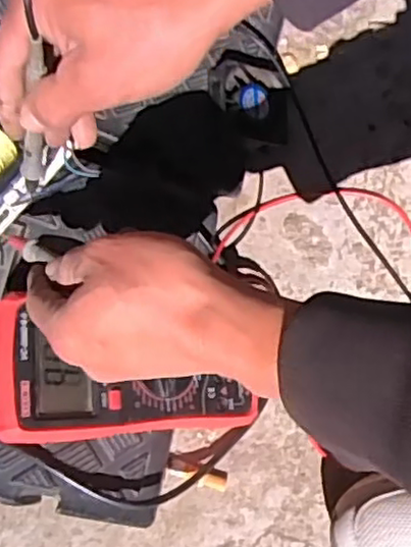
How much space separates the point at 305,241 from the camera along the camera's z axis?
1.804ft

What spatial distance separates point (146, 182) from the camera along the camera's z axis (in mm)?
525

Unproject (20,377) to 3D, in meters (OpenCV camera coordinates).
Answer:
(-0.109, 0.062, 0.403)

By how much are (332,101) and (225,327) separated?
0.339 meters

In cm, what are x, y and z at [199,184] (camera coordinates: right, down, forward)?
(-0.5, -7.1, 55.0)

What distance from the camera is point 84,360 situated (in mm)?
338

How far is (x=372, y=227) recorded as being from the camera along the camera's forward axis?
0.551 metres

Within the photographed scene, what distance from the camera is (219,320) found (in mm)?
298

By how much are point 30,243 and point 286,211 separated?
0.220 metres

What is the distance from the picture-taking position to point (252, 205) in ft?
1.820

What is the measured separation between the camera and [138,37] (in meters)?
0.307

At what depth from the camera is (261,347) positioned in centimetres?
28.1

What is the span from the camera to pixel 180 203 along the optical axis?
52.8cm

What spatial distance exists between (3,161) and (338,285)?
10.55 inches

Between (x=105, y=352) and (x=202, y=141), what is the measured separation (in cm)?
24.1

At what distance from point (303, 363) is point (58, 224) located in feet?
0.882

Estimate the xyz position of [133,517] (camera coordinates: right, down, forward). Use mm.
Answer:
(-50, 168, 465)
